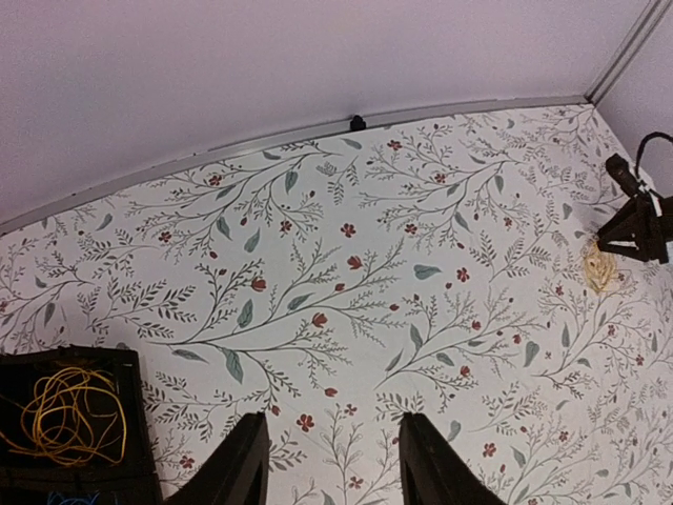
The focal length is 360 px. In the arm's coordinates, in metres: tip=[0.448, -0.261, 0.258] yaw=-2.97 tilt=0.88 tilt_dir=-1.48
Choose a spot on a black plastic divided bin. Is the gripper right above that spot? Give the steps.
Black plastic divided bin: pixel (89, 360)
Where the gripper would land: (309, 409)
Offset right in the picture ≈ -0.213 m
Offset up in the picture ≈ 0.026 m
Picture right, in the arm's axes = (cos(yaw), sin(yaw)) = (cos(-2.97), sin(-2.97)) = (-0.985, -0.171)
Picture up, in the arm's axes = (-sin(yaw), cos(yaw)) = (0.171, -0.985)
Move = offset right × picture right + offset up × picture up = -0.213 × (-0.985, -0.171) + 0.026 × (0.171, -0.985) = (0.214, 0.011) m
Target = tip + move = (0.448, -0.261) + (0.214, 0.011) = (0.662, -0.250) m
Length of the move = √(0.214² + 0.011²) = 0.214 m
Lined up (within 0.02 m)? 0.214 ≥ 0.02, so no
